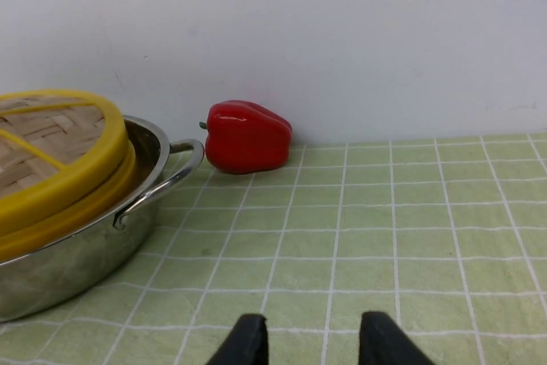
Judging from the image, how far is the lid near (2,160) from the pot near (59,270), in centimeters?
8.5 centimeters
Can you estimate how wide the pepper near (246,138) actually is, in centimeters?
7.9 centimeters
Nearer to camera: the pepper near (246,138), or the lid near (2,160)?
The lid
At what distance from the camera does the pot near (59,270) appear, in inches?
12.4 inches
